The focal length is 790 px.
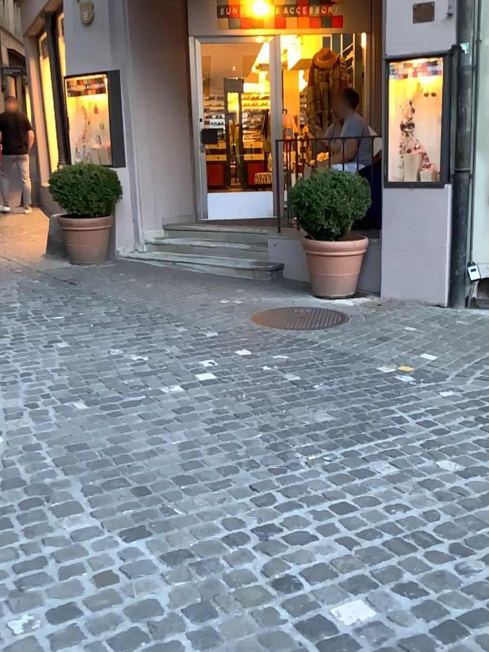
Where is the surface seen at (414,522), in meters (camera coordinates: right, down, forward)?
(0.59, 0.68, 2.75)

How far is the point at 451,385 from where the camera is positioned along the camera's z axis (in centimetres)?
431

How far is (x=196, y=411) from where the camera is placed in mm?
3855

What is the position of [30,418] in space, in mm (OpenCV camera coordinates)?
(-1011, 437, 3759)

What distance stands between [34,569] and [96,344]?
264 cm

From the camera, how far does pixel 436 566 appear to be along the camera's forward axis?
96.4 inches

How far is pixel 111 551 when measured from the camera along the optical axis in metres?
2.55

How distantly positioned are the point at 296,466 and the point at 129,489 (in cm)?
68

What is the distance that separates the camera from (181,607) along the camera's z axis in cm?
224

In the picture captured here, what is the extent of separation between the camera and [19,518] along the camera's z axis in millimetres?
2788

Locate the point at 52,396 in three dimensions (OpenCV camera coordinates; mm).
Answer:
(-980, 360, 4059)

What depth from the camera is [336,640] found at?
208cm

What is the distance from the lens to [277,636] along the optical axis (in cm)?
210

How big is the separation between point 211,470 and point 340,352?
196 cm

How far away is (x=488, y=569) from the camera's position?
2.43m
